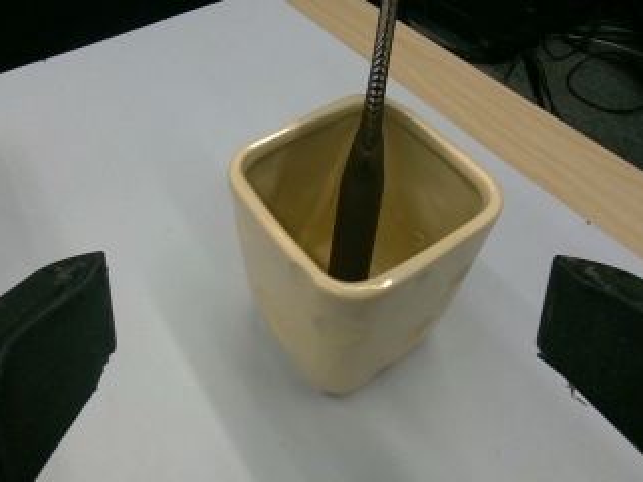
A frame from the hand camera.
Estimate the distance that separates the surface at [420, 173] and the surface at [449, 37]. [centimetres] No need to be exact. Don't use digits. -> One hundred sixty-one centimetres
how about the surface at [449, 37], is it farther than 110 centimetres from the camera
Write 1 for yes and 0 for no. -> 1
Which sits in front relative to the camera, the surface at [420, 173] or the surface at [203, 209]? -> The surface at [420, 173]
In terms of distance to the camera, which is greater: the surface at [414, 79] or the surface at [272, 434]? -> The surface at [414, 79]
